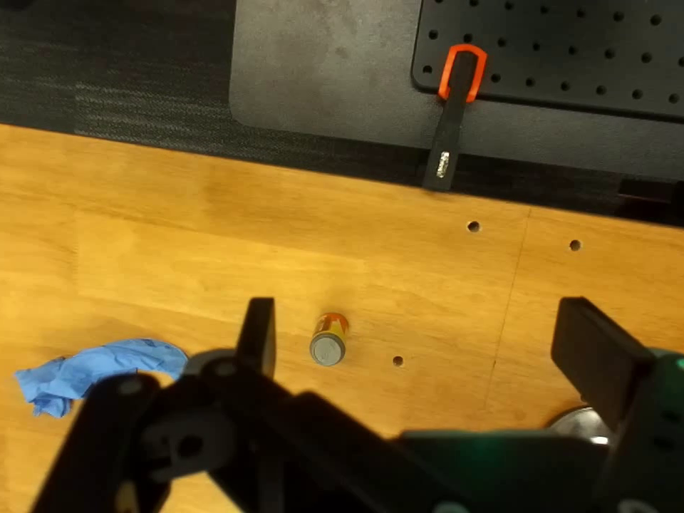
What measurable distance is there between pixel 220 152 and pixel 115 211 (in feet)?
2.593

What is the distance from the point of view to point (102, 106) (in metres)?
1.247

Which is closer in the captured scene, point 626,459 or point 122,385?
point 626,459

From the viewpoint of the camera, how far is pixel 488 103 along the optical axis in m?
0.430

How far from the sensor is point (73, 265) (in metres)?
0.488

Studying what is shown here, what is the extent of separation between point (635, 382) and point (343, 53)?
0.379 meters

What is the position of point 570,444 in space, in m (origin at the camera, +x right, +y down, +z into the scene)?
(0.041, 0.034, 0.095)

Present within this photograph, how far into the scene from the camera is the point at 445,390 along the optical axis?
465 millimetres

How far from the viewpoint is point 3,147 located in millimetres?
473

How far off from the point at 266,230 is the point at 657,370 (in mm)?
373

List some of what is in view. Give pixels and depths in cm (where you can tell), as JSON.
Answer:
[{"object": "blue glove", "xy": [103, 368]}, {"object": "small can", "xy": [329, 340], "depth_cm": 40.9}, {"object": "lid", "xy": [582, 425], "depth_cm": 45.1}]

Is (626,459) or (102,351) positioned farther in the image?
(102,351)

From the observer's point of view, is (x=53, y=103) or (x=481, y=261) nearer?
(x=481, y=261)

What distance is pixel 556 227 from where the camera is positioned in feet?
1.412

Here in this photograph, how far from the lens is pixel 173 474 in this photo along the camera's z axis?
4.41 inches

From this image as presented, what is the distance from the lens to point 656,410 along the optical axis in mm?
95

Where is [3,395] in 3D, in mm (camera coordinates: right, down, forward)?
(-348, 142, 525)

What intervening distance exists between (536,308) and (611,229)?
86 mm
